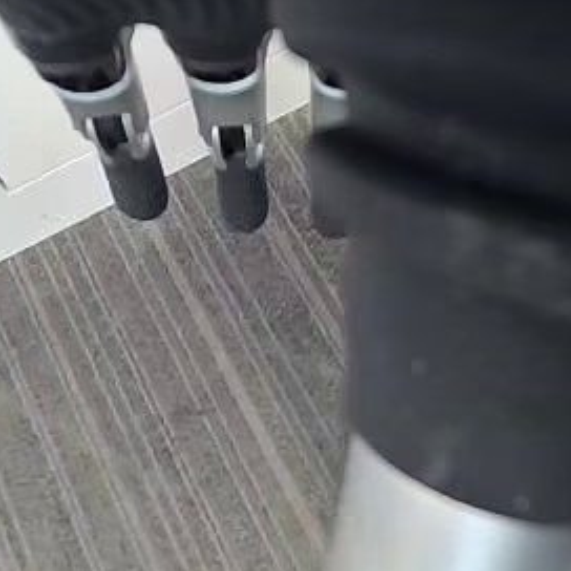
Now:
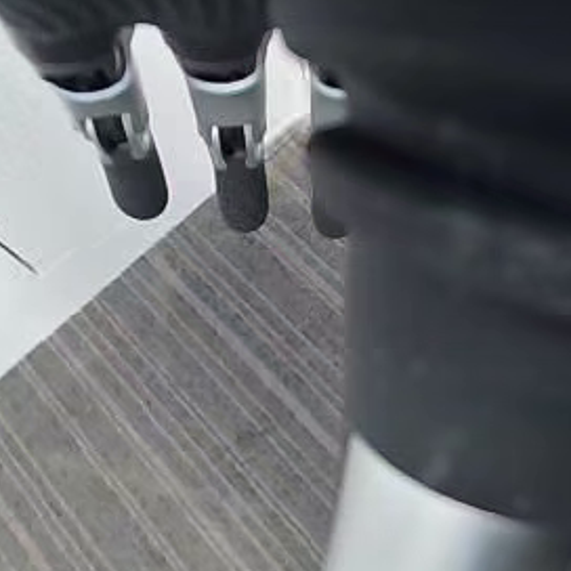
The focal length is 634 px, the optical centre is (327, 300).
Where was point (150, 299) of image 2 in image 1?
[124, 246]
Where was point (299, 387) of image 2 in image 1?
[251, 376]
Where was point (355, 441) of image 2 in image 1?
on the gripper
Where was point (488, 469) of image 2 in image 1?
on the gripper
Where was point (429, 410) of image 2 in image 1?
on the gripper
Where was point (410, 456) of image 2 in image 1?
on the gripper
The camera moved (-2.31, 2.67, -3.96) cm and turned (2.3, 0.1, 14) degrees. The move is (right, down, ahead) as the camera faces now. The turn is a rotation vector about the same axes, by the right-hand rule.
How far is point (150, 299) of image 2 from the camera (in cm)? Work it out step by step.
Match in image 1: (124, 246)
Lens distortion: small
Without the rotation = (124, 246) rotated by (-2.3, -0.1, -14) degrees = (119, 322)
Parallax in x = 119 - 150 = -31 px
Pixels from centre = 119 - 327 = -208 px
Depth = (focal length * move right - pixels from centre * move ahead) / parallax = (634 * (-2.31) - (-208) * (-3.96)) / (-31) = (-1464.54 - 823.68) / (-31) = -2288.22 / (-31) = 73.8 cm
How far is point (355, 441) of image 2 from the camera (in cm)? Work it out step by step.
Match in image 1: it moves with the camera, so can't triangulate
Estimated depth: about 7.1 cm
